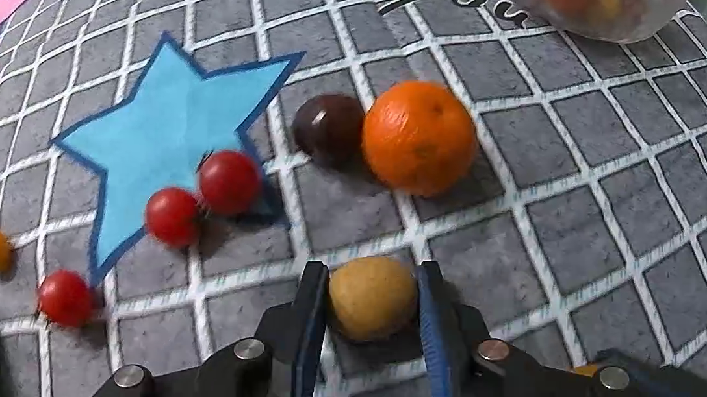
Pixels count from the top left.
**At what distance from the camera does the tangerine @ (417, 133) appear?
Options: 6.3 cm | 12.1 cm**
12.1 cm

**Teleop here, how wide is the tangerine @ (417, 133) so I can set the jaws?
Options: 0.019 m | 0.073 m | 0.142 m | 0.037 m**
0.037 m

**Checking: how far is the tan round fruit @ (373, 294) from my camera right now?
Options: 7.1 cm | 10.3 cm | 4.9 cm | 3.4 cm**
10.3 cm

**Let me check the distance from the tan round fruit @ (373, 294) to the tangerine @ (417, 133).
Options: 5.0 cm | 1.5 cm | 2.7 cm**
5.0 cm

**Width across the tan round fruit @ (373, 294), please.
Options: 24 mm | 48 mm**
24 mm

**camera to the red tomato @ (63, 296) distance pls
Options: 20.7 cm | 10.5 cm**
10.5 cm

